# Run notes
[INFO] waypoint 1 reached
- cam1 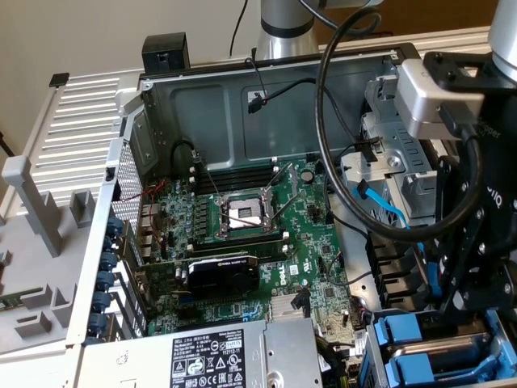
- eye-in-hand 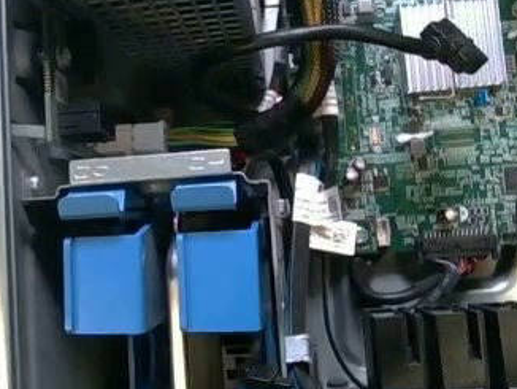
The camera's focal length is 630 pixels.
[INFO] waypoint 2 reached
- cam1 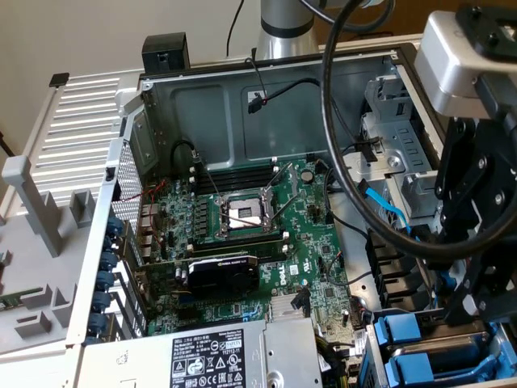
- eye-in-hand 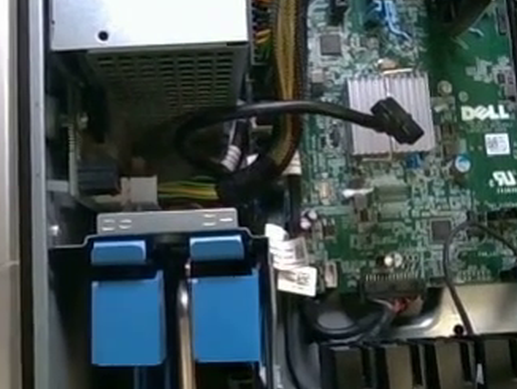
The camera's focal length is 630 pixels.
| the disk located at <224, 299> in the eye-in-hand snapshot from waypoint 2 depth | 8 inches |
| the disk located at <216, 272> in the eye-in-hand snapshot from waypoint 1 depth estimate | 6 inches |
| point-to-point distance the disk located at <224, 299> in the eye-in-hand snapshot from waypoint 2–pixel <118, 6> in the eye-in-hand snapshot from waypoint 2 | 4 inches |
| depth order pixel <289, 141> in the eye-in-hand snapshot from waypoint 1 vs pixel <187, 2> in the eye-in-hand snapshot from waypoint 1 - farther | pixel <289, 141> in the eye-in-hand snapshot from waypoint 1 |
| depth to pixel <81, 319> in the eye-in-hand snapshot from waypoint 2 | 9 inches |
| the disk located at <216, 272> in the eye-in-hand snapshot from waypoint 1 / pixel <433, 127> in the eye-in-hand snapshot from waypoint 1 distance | 7 inches |
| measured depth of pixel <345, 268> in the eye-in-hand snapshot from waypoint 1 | 12 inches |
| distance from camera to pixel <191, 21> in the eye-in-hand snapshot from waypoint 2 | 8 inches |
